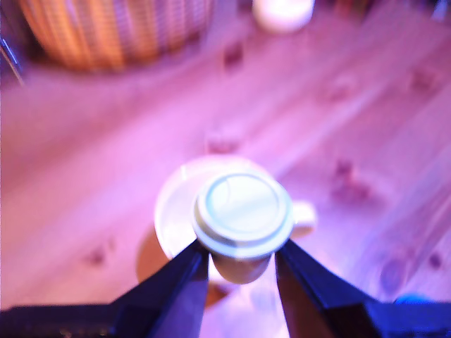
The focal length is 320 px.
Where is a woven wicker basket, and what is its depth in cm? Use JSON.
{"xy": [88, 34], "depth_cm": 31.4}
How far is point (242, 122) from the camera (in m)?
0.341
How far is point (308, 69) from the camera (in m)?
0.391
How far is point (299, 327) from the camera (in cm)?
9.5
